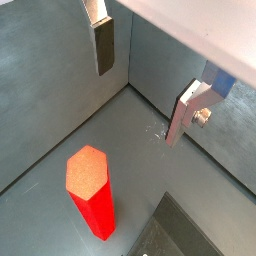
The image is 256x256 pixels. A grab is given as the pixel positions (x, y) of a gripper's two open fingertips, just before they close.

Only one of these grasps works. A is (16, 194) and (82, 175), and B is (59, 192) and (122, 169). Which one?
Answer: B

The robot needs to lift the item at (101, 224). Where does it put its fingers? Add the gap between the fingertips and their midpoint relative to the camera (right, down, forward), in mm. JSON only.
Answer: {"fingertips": [[63, 206], [118, 171]], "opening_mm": 62, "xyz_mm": [-34, 46, 163]}

